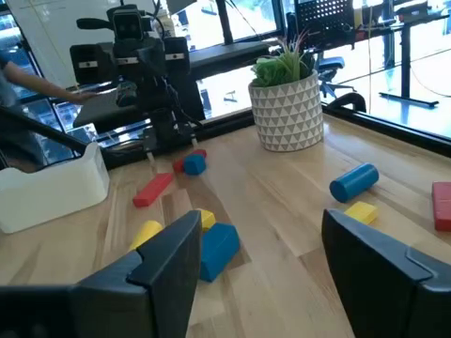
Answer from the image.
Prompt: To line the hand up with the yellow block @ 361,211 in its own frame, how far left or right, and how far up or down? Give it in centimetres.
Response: 13.2 centimetres right, 11.0 centimetres down

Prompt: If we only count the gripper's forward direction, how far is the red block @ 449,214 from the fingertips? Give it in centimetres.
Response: 17.9 centimetres

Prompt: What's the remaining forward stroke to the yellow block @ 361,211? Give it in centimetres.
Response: 21.1 centimetres

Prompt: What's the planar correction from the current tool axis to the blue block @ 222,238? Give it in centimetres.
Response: 2.6 centimetres left, 13.3 centimetres down

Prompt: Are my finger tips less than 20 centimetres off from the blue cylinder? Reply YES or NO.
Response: NO

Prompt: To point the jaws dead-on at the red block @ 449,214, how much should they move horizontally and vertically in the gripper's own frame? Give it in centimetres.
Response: 20.9 centimetres right, 9.6 centimetres down

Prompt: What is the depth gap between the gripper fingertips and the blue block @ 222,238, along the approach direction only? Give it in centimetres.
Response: 19.1 centimetres

